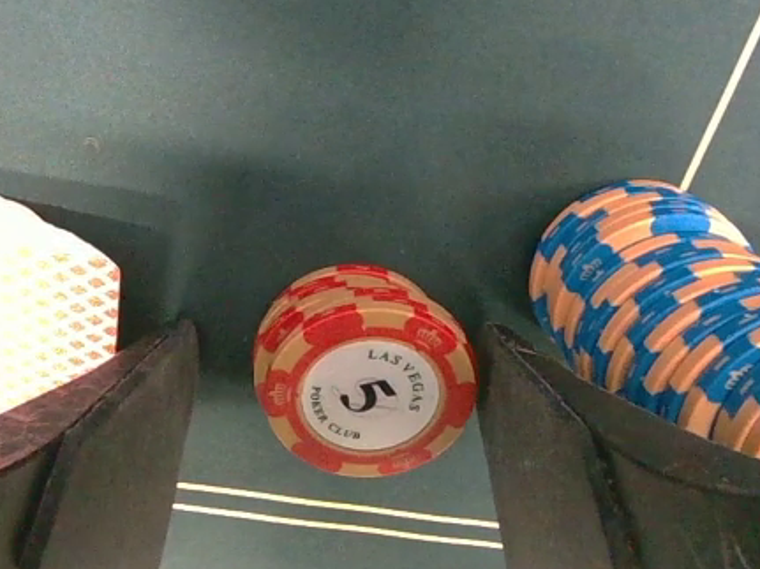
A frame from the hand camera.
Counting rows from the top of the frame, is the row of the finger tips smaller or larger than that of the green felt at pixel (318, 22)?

larger

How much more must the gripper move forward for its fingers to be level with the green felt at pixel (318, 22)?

1.0 inches

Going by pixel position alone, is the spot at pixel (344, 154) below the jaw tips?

no

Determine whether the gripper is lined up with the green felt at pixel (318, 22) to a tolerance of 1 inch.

no

